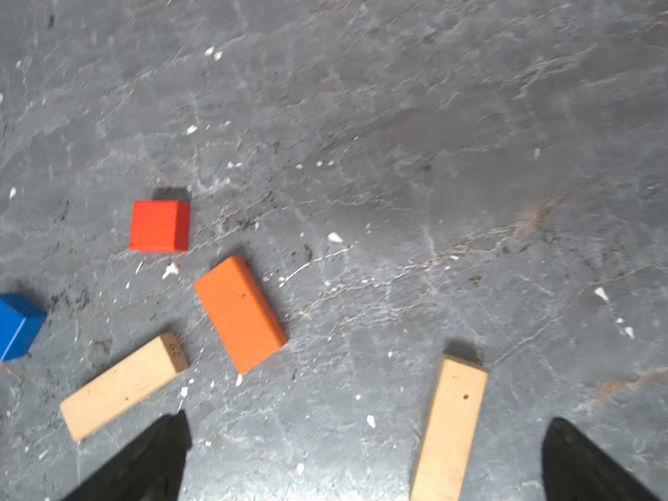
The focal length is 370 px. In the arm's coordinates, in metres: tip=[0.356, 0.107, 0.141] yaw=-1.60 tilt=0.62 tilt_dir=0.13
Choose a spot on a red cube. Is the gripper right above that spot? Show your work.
Red cube: at (158, 219)
Spot straight below the gripper: (384, 345)
Gap right in the picture ≈ -0.138 m
Gap up in the picture ≈ 0.073 m
Picture right, in the arm's axes = (cos(yaw), sin(yaw)) = (cos(-1.60), sin(-1.60)) = (-0.029, -1.000)
Picture up, in the arm's axes = (-sin(yaw), cos(yaw)) = (1.000, -0.029)
Move = gap right · picture right + gap up · picture up = -0.138 · (-0.029, -1.000) + 0.073 · (1.000, -0.029) = (0.077, 0.136) m
New position = tip + move = (0.356, 0.107) + (0.077, 0.136) = (0.433, 0.243) m
Length of the move = √(0.077² + 0.136²) = 0.156 m
Lined up (within 0.02 m)? 0.156 ≥ 0.02, so no
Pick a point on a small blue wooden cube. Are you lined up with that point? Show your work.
Small blue wooden cube: at (9, 324)
Spot straight below the gripper: (384, 345)
Gap right in the picture ≈ -0.236 m
Gap up in the picture ≈ 0.012 m
Picture right, in the arm's axes = (cos(yaw), sin(yaw)) = (cos(-1.60), sin(-1.60)) = (-0.029, -1.000)
Picture up, in the arm's axes = (-sin(yaw), cos(yaw)) = (1.000, -0.029)
Move = gap right · picture right + gap up · picture up = -0.236 · (-0.029, -1.000) + 0.012 · (1.000, -0.029) = (0.019, 0.236) m
New position = tip + move = (0.356, 0.107) + (0.019, 0.236) = (0.375, 0.343) m
Length of the move = √(0.019² + 0.236²) = 0.237 m
Lined up (within 0.02 m)? 0.237 ≥ 0.02, so no
